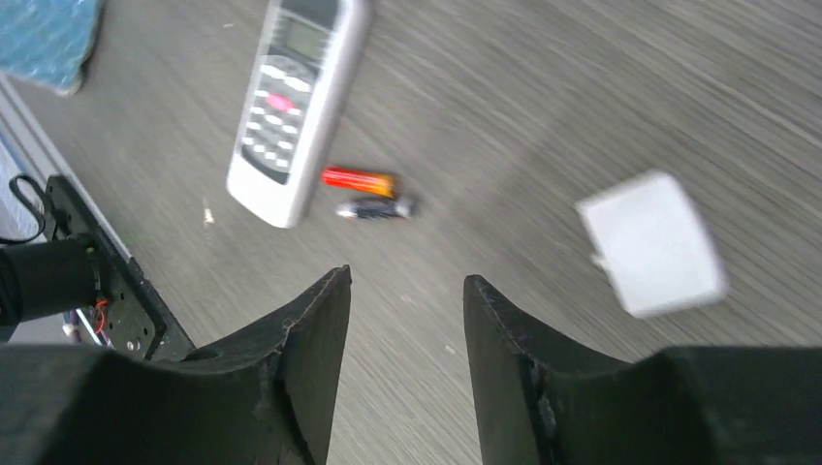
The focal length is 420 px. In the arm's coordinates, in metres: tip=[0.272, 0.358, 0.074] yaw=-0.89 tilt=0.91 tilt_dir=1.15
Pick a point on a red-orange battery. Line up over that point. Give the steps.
Red-orange battery: at (375, 183)
Spot straight below the gripper: (470, 257)
Gap right in the image ~ -0.047 m
Gap up in the image ~ 0.036 m
Image right, in the arm's axes = (cos(yaw), sin(yaw)) = (cos(-0.89), sin(-0.89)) = (0.629, -0.777)
Image up, in the arm's axes = (-sin(yaw), cos(yaw)) = (0.777, 0.629)
Move = gap right * image right + gap up * image up = -0.047 * (0.629, -0.777) + 0.036 * (0.777, 0.629) = (-0.002, 0.059) m
New position = tip + move = (0.272, 0.358) + (-0.002, 0.059) = (0.270, 0.417) m
Distance to move = sqrt((-0.002)**2 + 0.059**2) = 0.059 m
Lined up before moving (within 0.02 m)? 0.059 >= 0.02, so no
